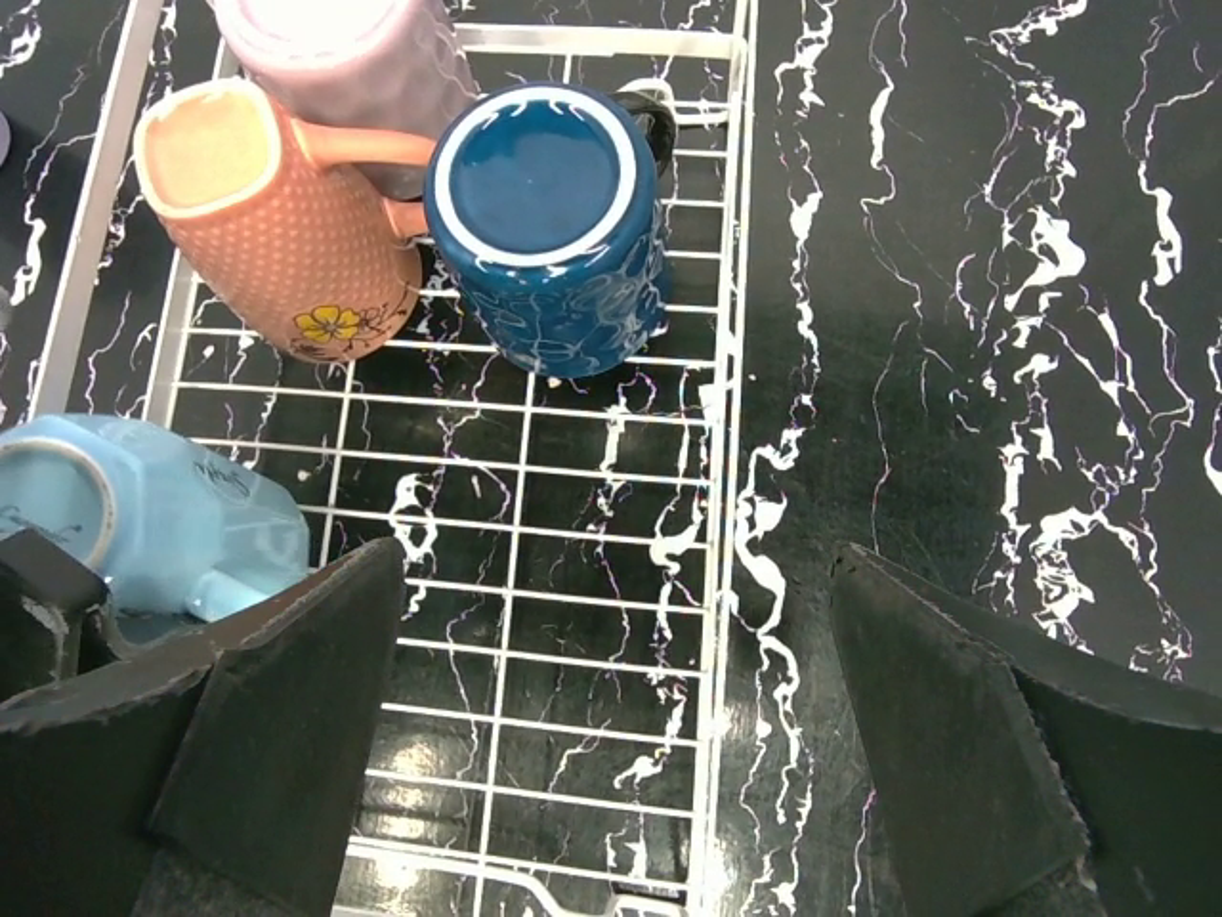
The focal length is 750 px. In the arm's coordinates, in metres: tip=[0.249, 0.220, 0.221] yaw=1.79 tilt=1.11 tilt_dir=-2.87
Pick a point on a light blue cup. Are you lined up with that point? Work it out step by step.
Light blue cup: pixel (188, 533)
Going straight down, the gripper lands at: (667, 611)
Error right in the picture: about -0.133 m
Error up in the picture: about 0.017 m
Picture right, in the arm's axes = (cos(yaw), sin(yaw)) = (cos(1.79), sin(1.79)) = (-0.217, 0.976)
Picture up, in the arm's axes = (-sin(yaw), cos(yaw)) = (-0.976, -0.217)
Move = error right * picture right + error up * picture up = -0.133 * (-0.217, 0.976) + 0.017 * (-0.976, -0.217) = (0.012, -0.133) m
Target = tip + move = (0.249, 0.220) + (0.012, -0.133) = (0.261, 0.087) m
Distance to move = sqrt(0.012^2 + (-0.133)^2) = 0.134 m
Lined up (within 0.02 m)? 0.134 >= 0.02, so no
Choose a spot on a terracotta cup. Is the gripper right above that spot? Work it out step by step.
Terracotta cup: pixel (256, 190)
Going straight down, the gripper lands at: (667, 611)
Error right in the picture: about -0.123 m
Error up in the picture: about 0.131 m
Picture right, in the arm's axes = (cos(yaw), sin(yaw)) = (cos(1.79), sin(1.79)) = (-0.217, 0.976)
Picture up, in the arm's axes = (-sin(yaw), cos(yaw)) = (-0.976, -0.217)
Move = error right * picture right + error up * picture up = -0.123 * (-0.217, 0.976) + 0.131 * (-0.976, -0.217) = (-0.101, -0.148) m
Target = tip + move = (0.249, 0.220) + (-0.101, -0.148) = (0.148, 0.072) m
Distance to move = sqrt((-0.101)^2 + (-0.148)^2) = 0.179 m
Lined up (within 0.02 m)? 0.179 >= 0.02, so no
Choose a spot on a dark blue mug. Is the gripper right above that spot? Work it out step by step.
Dark blue mug: pixel (541, 190)
Going straight down, the gripper lands at: (667, 611)
Error right in the picture: about -0.033 m
Error up in the picture: about 0.137 m
Picture right, in the arm's axes = (cos(yaw), sin(yaw)) = (cos(1.79), sin(1.79)) = (-0.217, 0.976)
Picture up, in the arm's axes = (-sin(yaw), cos(yaw)) = (-0.976, -0.217)
Move = error right * picture right + error up * picture up = -0.033 * (-0.217, 0.976) + 0.137 * (-0.976, -0.217) = (-0.127, -0.062) m
Target = tip + move = (0.249, 0.220) + (-0.127, -0.062) = (0.122, 0.158) m
Distance to move = sqrt((-0.127)^2 + (-0.062)^2) = 0.141 m
Lined up (within 0.02 m)? 0.141 >= 0.02, so no
